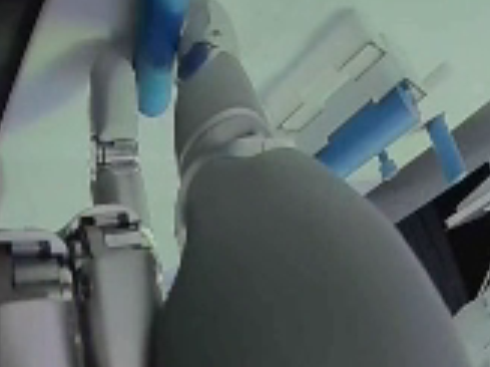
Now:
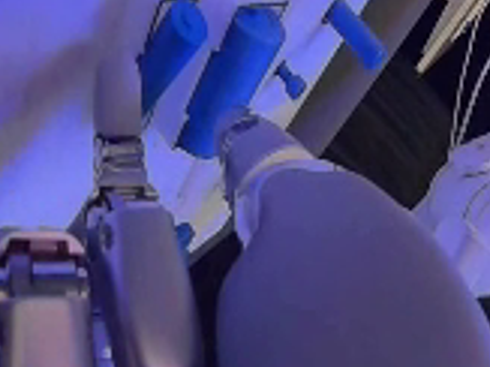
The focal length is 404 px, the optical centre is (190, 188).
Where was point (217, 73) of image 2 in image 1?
[371, 116]
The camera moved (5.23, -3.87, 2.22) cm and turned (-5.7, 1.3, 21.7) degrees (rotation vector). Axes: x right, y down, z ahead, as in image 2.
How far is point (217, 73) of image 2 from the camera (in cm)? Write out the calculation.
Same point in image 1: (371, 116)
Lens distortion: too large to triangulate
Depth by eye ≈ 15.6 cm
